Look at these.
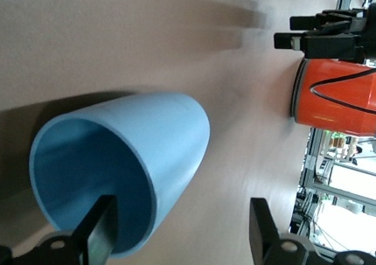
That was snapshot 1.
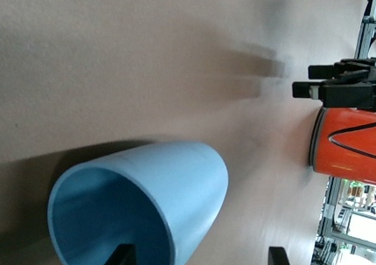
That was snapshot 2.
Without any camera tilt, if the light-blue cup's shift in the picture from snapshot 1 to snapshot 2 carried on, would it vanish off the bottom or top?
bottom
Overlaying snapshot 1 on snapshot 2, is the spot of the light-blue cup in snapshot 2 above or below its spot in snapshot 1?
below
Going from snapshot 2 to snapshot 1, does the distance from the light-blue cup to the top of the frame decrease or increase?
decrease
